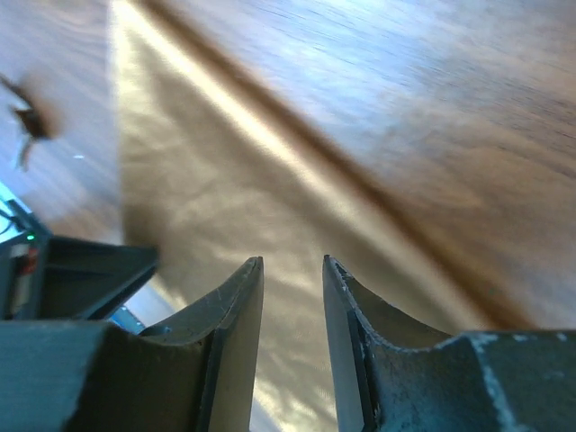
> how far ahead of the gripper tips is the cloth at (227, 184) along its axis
About 5.9 centimetres.
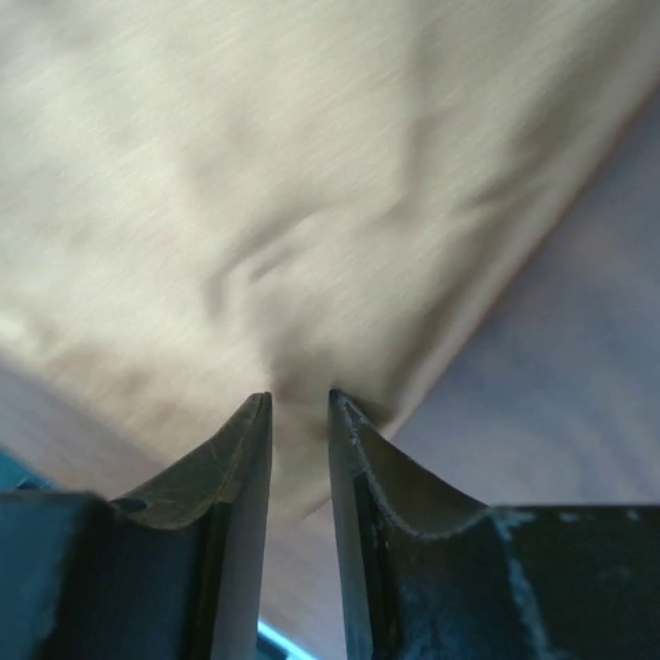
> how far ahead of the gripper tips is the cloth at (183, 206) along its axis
About 2.3 centimetres.
